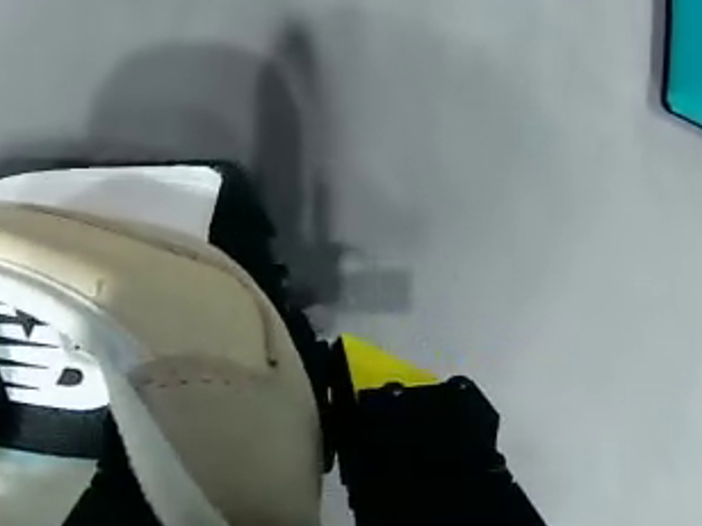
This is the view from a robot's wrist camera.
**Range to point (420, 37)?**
Close to 15.4 cm.

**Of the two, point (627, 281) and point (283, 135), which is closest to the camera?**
Point (283, 135), it seems.

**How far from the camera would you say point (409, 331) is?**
Depth: 17.9 cm.

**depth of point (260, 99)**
Its depth is about 14.9 cm.

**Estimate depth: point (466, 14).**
I'd estimate 15.6 cm.

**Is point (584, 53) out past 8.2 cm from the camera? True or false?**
True.

